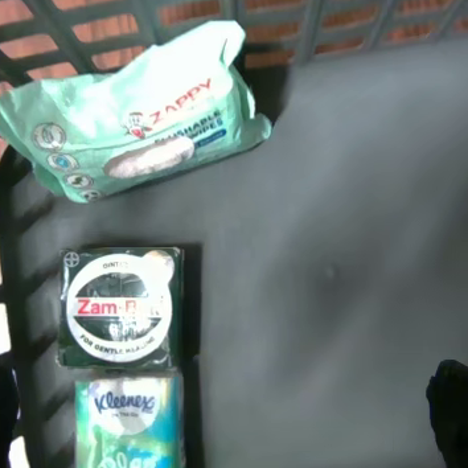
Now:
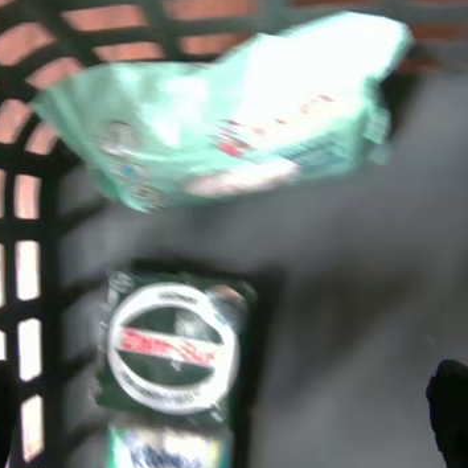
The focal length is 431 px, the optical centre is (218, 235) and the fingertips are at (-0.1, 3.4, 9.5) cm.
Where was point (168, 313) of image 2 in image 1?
[113, 279]
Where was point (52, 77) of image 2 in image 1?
out of view
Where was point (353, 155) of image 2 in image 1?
[232, 127]
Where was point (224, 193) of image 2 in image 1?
[141, 172]
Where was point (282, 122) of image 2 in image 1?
[173, 107]
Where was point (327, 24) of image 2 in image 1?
[197, 31]
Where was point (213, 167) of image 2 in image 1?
[127, 150]
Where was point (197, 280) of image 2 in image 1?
[134, 249]
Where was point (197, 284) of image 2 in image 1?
[134, 252]
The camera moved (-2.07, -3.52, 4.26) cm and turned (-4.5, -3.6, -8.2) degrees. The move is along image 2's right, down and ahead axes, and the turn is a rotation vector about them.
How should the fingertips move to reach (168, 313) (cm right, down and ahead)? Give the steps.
In image 1: (113, 279)
Lens distortion: small
Corrected for the turn = (113, 279) rotated by (4.5, 3.6, 8.2) degrees = (139, 232)
Parallax in y = 232 - 313 = -81 px
Pixels from centre = 232 - 235 = -3 px
Depth = (focal length × move down - pixels from centre × move ahead) / parallax = (431 × (-3.52) - (-3) × 4.26) / (-81) = (-1517.12 - (-12.78)) / (-81) = -1504.34 / (-81) = 18.6 cm
Right of the camera = (x - centre x) × depth / focal length = (168 - 218) × 18.6 / 431 = -2.2 cm
Down from the camera = (y - centre y) × depth / focal length = (313 - 235) × 18.6 / 431 = 3.4 cm
Offset = (right, down, depth) - fingertips = (-2.2, 3.4, 18.6) - (-0.1, 3.4, 9.5) = (-2.1, 0.0, 9.1) cm
Would closing now pinch that exact spot? no
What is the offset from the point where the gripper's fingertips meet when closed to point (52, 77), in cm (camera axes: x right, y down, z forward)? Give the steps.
In image 1: out of view, so can't triangulate
Estimated depth ≈ 15.7 cm
Right of the camera = (x - centre x) × depth / focal length = (52 - 218) × 15.7 / 431 = -6.0 cm
Down from the camera = (y - centre y) × depth / focal length = (77 - 235) × 15.7 / 431 = -5.8 cm
Offset = (right, down, depth) - fingertips = (-6.0, -5.8, 15.7) - (-0.1, 3.4, 9.5) = (-5.9, -9.2, 6.2) cm
Would closing now pinch that exact spot? no
